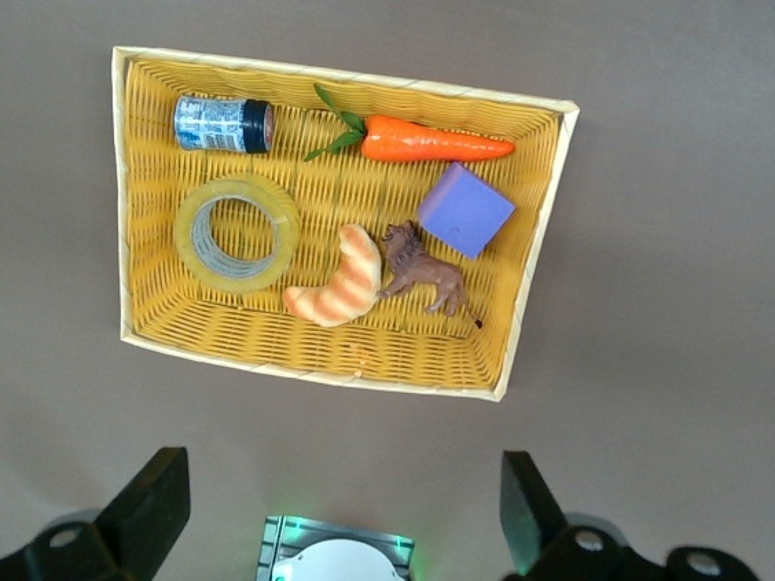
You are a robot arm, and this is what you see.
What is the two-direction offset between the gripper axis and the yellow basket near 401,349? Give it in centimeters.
3.2 right; 7.0 down
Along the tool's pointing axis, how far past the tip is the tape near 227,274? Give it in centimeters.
35.7
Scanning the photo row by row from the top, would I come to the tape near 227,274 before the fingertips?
yes
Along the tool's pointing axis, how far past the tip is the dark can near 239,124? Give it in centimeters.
31.9
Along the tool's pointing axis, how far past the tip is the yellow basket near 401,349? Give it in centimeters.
39.2
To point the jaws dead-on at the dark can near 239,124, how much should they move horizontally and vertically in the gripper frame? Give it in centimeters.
11.3 left; 15.1 up
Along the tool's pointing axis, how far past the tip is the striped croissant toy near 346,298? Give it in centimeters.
36.8
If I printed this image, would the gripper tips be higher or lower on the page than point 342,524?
higher
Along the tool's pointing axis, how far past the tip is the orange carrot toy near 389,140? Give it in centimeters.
33.4
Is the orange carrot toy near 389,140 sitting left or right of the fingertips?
right
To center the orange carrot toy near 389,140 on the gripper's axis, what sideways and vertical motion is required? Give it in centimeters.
1.8 right; 13.8 up
